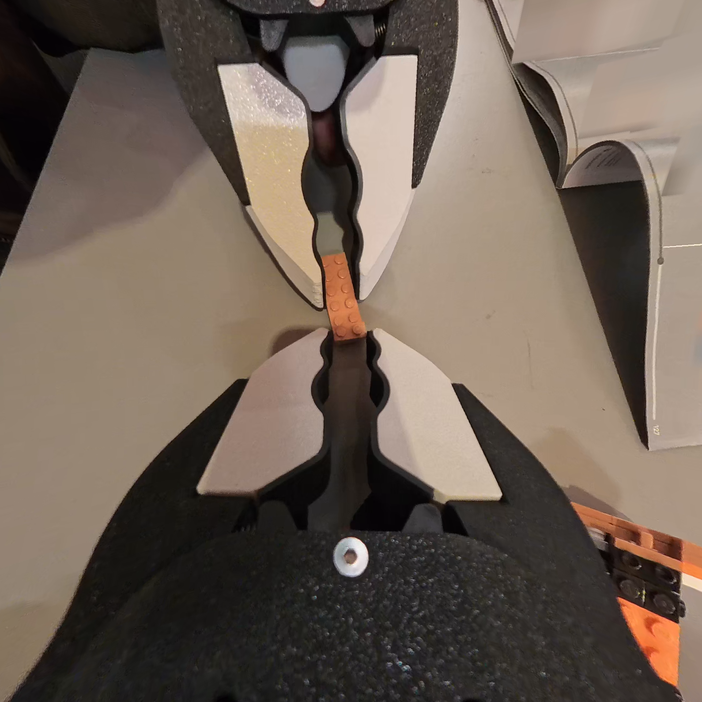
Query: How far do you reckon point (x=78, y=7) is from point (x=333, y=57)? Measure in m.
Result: I'd say 0.216 m.
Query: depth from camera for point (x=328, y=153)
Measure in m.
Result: I'd estimate 0.155 m.
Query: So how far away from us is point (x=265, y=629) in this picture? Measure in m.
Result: About 0.042 m.
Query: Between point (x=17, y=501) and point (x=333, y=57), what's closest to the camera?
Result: That's point (x=333, y=57).
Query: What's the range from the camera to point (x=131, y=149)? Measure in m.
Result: Roughly 0.186 m from the viewpoint.
